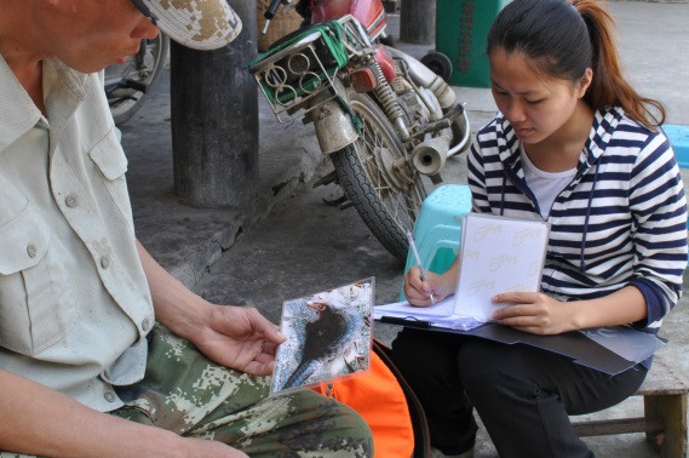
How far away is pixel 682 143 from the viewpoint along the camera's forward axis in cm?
386

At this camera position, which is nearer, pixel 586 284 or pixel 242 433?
pixel 242 433

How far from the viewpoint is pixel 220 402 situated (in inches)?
78.1

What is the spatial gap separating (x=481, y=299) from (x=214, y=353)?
2.26 feet

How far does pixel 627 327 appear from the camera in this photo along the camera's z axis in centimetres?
244

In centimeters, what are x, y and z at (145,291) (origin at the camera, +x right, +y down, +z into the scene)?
(-38, 12, 191)

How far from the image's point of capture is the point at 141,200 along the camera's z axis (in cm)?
451

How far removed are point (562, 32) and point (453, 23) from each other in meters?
5.06

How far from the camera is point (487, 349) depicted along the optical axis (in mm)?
2384

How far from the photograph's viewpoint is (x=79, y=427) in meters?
1.57

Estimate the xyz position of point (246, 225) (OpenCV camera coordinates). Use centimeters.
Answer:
(-43, -1, 445)

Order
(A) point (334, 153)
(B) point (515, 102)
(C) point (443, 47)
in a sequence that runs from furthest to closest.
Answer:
(C) point (443, 47)
(A) point (334, 153)
(B) point (515, 102)

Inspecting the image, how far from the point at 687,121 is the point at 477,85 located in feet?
4.92

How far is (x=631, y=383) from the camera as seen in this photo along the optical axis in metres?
2.47

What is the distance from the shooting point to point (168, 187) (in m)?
4.69

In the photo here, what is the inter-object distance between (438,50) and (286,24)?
4.43 ft

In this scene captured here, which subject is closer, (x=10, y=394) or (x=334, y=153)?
(x=10, y=394)

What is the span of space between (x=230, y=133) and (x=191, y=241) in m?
0.57

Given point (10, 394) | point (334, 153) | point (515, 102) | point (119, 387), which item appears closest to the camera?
point (10, 394)

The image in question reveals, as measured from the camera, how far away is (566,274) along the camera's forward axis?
98.3 inches

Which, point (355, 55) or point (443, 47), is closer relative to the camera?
point (355, 55)

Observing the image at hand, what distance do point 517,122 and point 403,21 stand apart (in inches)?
256

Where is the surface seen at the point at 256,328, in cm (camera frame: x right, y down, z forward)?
(-19, 21, 212)
